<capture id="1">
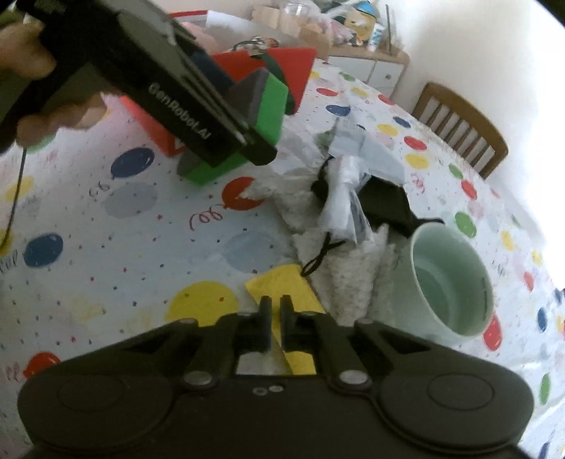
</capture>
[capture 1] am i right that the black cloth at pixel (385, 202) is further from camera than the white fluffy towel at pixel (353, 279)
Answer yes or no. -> yes
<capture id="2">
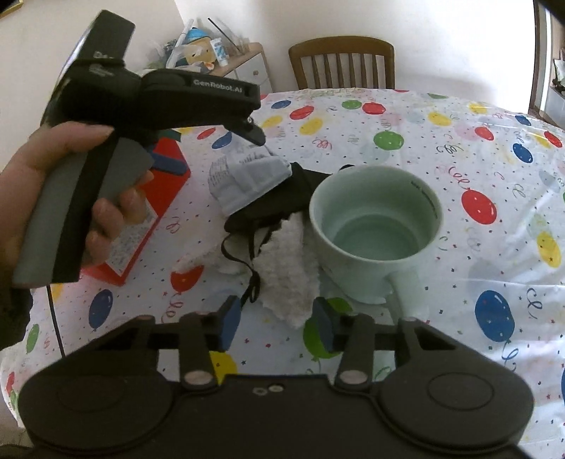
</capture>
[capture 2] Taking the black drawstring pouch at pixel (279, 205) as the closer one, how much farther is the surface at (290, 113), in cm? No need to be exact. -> 22cm
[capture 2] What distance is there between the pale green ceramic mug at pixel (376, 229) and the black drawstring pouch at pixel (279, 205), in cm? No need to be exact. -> 8cm
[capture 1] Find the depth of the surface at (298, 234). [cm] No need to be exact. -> 22cm
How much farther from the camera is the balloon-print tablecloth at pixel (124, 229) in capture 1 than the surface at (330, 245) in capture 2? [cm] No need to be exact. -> 5cm
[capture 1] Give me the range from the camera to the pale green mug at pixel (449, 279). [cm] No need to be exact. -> 18cm
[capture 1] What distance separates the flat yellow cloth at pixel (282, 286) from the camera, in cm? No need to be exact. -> 19cm
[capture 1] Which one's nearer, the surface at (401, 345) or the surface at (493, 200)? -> the surface at (401, 345)
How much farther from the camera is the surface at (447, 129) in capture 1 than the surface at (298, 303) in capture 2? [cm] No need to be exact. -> 70cm
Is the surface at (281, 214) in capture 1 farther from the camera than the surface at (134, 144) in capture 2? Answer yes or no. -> yes
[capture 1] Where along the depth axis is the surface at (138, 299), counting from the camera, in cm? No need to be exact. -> 17cm
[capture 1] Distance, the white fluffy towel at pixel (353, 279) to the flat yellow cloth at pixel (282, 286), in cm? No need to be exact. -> 5cm
